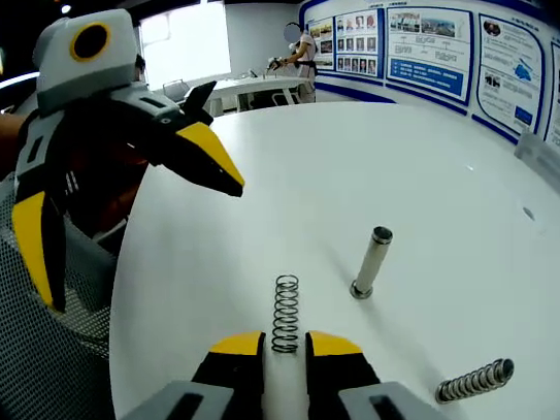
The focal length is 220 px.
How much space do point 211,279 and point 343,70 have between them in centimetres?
376.0

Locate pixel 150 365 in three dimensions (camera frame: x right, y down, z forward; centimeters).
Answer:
(-9.0, 10.2, 9.8)

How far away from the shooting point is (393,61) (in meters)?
1.944

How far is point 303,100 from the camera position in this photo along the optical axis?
232.8 centimetres

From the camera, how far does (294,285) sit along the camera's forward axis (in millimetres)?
149

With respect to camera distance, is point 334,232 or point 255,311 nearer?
point 255,311

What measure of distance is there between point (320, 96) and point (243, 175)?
14.074 ft

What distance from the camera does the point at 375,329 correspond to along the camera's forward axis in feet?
0.379

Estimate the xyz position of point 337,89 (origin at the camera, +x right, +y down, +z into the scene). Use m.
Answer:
(0.966, -2.107, 3.252)

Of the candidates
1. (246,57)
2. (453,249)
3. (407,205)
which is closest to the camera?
(453,249)

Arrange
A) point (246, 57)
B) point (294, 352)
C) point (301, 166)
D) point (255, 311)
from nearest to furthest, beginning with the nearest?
point (294, 352), point (255, 311), point (301, 166), point (246, 57)

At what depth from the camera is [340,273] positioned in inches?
6.06

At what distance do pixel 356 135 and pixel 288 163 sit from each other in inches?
7.34

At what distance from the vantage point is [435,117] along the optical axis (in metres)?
0.661

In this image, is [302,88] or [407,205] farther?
[302,88]

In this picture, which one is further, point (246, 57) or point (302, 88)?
point (246, 57)

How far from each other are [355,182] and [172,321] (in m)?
0.241

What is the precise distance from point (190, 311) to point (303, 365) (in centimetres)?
8.7

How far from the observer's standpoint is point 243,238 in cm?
19.1

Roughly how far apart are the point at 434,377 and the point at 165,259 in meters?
0.232

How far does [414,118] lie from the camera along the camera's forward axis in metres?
0.575

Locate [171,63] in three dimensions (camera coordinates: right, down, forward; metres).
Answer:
(-2.093, -2.891, 3.122)

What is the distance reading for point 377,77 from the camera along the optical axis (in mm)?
2318
